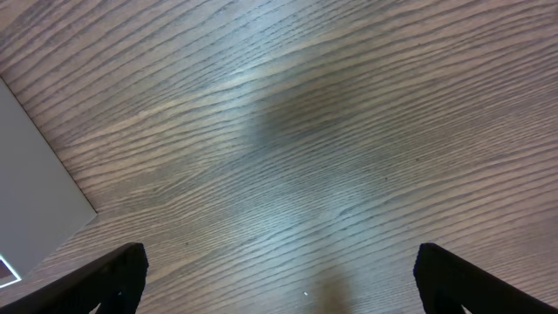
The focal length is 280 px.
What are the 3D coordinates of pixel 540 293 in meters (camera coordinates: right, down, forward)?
(0.299, 0.156, 0.318)

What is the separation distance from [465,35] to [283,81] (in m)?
0.15

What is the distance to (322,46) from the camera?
0.24 meters

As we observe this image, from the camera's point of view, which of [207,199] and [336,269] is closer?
[207,199]

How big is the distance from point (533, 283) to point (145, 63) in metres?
0.46

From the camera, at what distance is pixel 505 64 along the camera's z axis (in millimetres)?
236

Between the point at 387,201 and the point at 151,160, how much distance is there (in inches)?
9.36

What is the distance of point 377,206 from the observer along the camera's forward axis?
28.6cm

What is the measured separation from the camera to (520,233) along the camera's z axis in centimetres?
29.2

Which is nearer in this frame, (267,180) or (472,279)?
(472,279)

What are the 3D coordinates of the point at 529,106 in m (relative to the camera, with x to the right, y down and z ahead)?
(0.224, -0.043, 0.248)

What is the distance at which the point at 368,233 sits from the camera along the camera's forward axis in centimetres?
29.7

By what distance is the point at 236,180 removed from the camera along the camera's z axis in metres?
0.28

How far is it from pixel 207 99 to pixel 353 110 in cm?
13.1

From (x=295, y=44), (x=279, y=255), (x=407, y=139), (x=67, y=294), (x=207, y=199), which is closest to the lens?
(x=67, y=294)

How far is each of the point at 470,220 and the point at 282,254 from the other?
0.650 ft

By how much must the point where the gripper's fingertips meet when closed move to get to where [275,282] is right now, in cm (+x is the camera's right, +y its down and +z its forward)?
(0.0, 11.0, 22.9)

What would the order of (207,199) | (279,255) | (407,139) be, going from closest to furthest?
(407,139) < (207,199) < (279,255)

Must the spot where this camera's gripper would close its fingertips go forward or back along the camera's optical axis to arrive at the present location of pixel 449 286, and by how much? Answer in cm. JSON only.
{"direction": "back", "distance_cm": 1.9}

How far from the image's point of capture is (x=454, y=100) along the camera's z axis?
248 millimetres

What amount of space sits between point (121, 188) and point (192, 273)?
0.12m

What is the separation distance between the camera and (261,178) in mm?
279

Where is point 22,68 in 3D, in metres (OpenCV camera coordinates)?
(-0.226, -0.078, 0.249)

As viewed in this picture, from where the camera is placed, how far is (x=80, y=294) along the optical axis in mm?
66

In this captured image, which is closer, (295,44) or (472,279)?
(472,279)

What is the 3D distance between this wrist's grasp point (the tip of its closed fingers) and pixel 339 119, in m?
0.18

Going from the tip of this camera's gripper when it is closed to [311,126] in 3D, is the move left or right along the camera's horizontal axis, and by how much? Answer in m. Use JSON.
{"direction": "right", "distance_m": 0.032}
